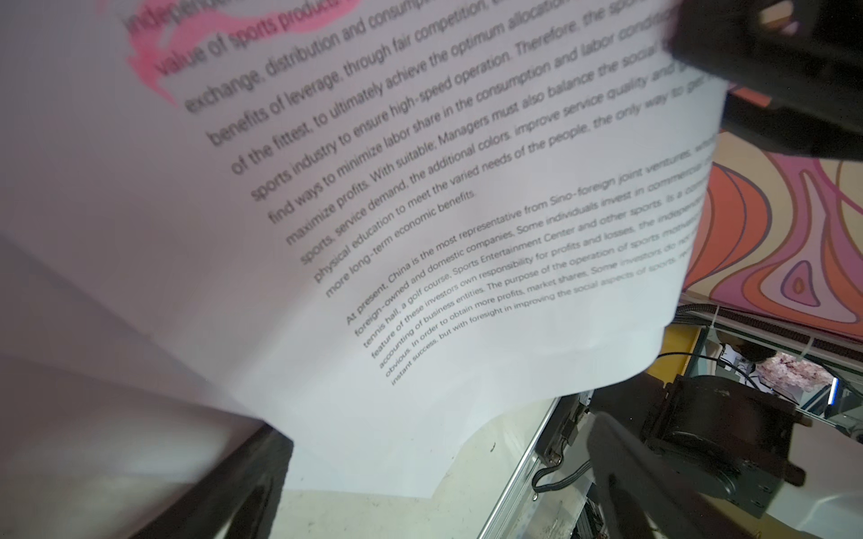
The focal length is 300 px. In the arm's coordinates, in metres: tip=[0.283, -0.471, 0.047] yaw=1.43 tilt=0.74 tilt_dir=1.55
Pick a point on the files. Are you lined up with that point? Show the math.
Files: pixel (373, 187)
Where the gripper would land if it went straight down: (374, 383)
Gap right in the image ≈ 0.002 m
Gap up in the image ≈ 0.070 m
Image right, in the arm's axes = (cos(yaw), sin(yaw)) = (cos(1.43), sin(1.43)) = (0.140, 0.990)
Image up, in the arm's axes = (-sin(yaw), cos(yaw)) = (-0.990, 0.140)
Move = gap right × image right + gap up × image up = 0.002 × (0.140, 0.990) + 0.070 × (-0.990, 0.140) = (-0.069, 0.012) m
Target = tip + move = (0.283, -0.471) + (-0.069, 0.012) = (0.214, -0.459) m
Distance to move = √((-0.069)² + 0.012²) = 0.070 m
Lined up (within 0.02 m)? 0.070 ≥ 0.02, so no
